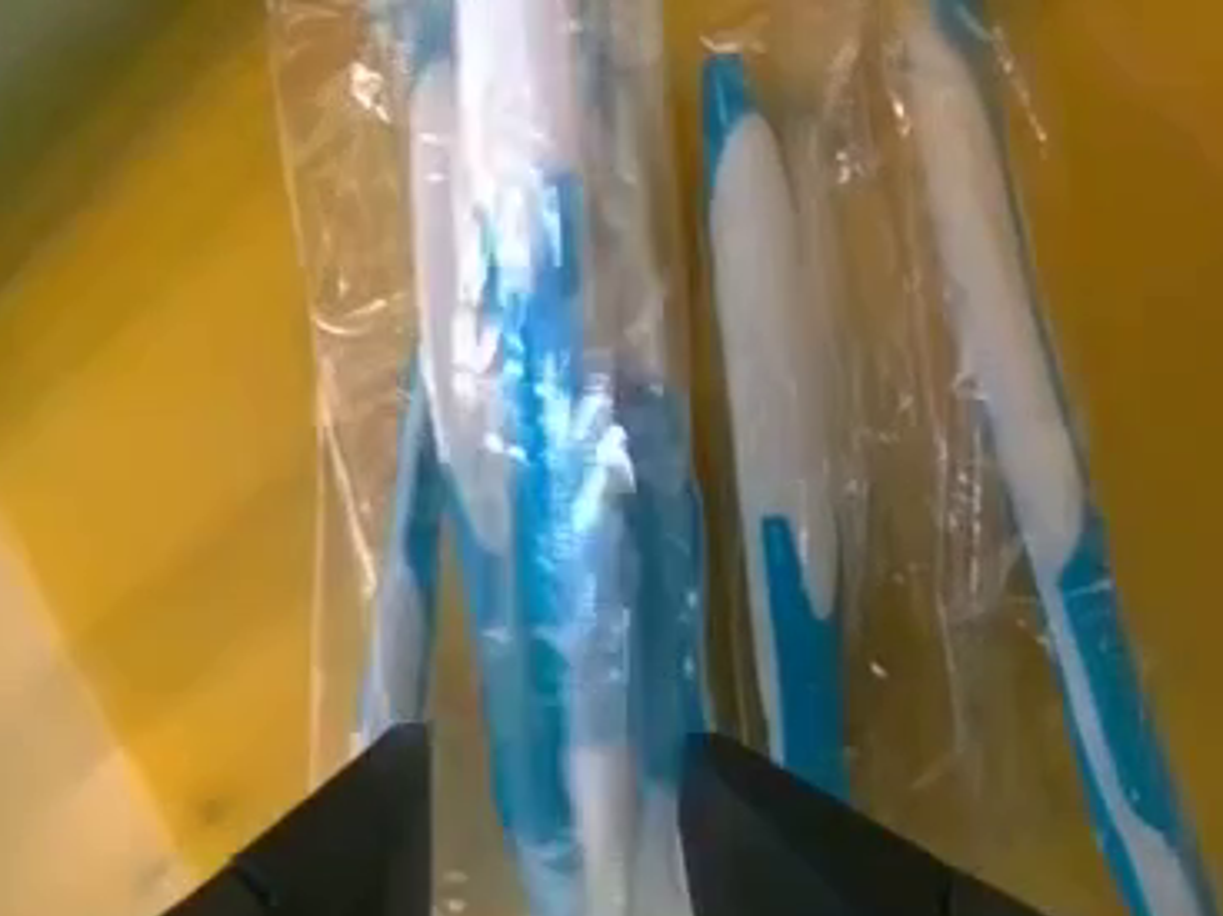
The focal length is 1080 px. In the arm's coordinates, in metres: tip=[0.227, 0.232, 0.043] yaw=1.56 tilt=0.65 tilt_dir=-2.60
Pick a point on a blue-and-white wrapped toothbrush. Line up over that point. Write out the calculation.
Blue-and-white wrapped toothbrush: pixel (531, 501)
Going straight down, the gripper lands at: (575, 798)
Offset right in the picture ≈ -0.002 m
Offset up in the picture ≈ 0.032 m
Picture right, in the arm's axes = (cos(yaw), sin(yaw)) = (cos(1.56), sin(1.56)) = (0.011, 1.000)
Picture up, in the arm's axes = (-sin(yaw), cos(yaw)) = (-1.000, 0.011)
Move = offset right × picture right + offset up × picture up = -0.002 × (0.011, 1.000) + 0.032 × (-1.000, 0.011) = (-0.032, -0.002) m
Target = tip + move = (0.227, 0.232) + (-0.032, -0.002) = (0.195, 0.230) m
Length of the move = √((-0.032)² + (-0.002)²) = 0.032 m
Already lined up (within 0.02 m)? 0.032 ≥ 0.02, so no
